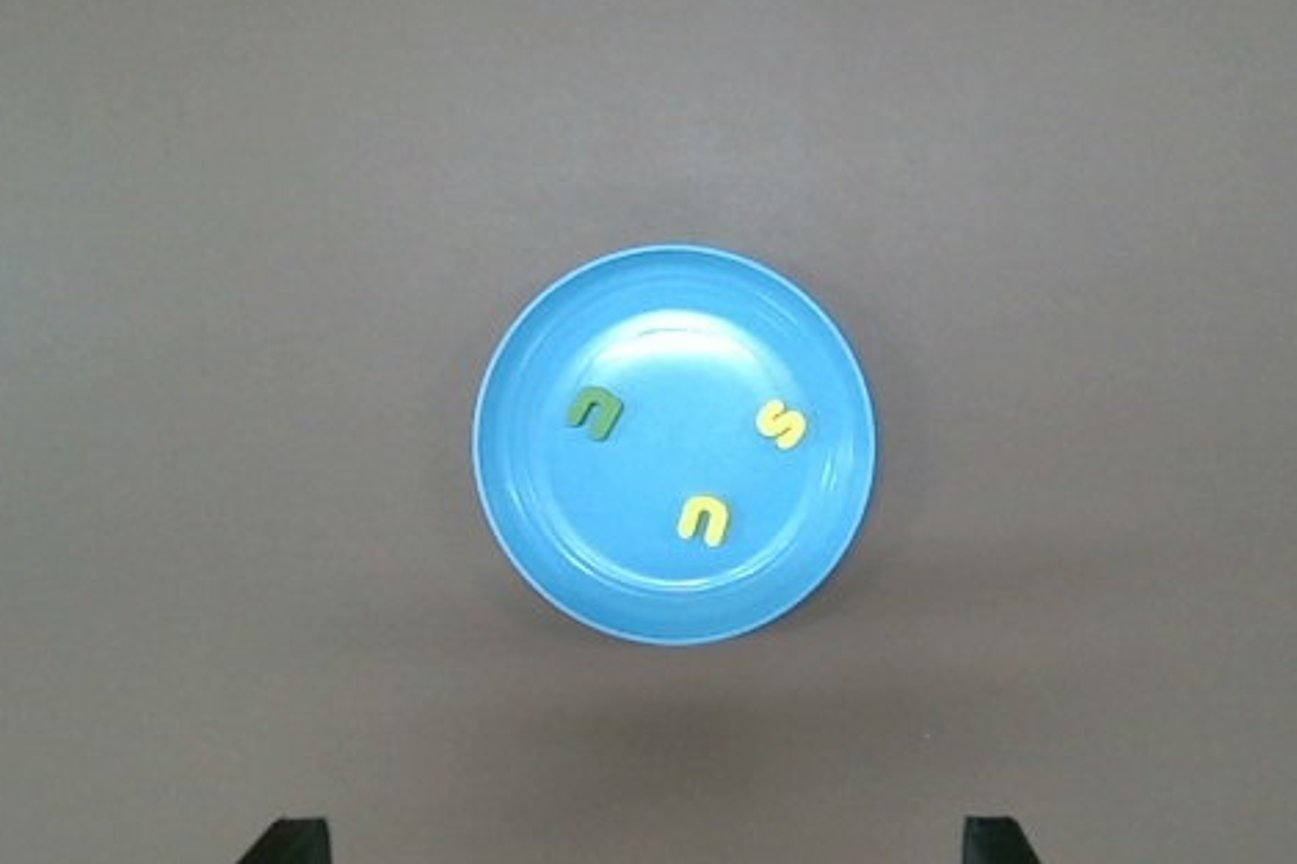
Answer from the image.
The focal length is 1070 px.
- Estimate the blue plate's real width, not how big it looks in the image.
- I'd estimate 20.0 cm.
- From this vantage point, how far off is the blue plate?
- Approximately 54.3 cm.
